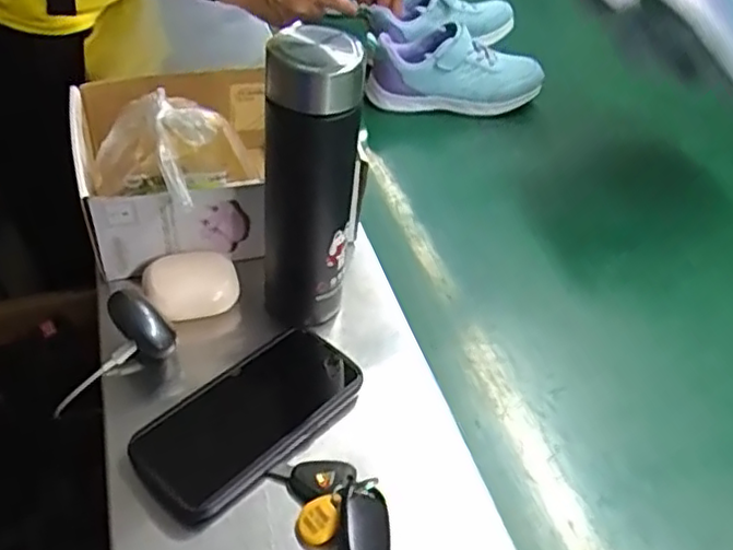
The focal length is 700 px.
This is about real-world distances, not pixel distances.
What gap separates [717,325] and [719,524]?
0.639 feet

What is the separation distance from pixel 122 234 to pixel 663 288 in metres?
0.483

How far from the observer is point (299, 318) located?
1.818 feet

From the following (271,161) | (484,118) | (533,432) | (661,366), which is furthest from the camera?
(484,118)

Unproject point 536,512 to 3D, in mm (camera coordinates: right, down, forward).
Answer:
(118, 164, 485)

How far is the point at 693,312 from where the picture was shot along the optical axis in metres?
0.632

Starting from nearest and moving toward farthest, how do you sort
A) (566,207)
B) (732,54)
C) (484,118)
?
(732,54), (566,207), (484,118)

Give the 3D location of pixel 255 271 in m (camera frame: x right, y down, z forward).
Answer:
(-0.098, -0.003, 0.613)

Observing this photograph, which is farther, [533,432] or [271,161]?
[533,432]

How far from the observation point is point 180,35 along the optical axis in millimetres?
878

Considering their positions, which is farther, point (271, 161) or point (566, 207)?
point (566, 207)

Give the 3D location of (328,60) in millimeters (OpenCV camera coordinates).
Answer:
(-23, -128, 417)

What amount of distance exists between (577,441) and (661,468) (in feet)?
0.205

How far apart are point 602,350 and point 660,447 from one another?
10.0 cm

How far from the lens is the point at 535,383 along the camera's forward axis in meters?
0.571

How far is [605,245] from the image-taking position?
0.700 m

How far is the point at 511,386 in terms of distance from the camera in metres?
0.567

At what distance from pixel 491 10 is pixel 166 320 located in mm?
637

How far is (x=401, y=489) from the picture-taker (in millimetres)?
467

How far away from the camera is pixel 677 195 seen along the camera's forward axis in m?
0.746

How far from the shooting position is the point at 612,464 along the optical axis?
51.9cm

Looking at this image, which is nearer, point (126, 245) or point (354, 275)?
point (126, 245)

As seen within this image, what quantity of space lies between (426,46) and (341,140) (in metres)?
0.445
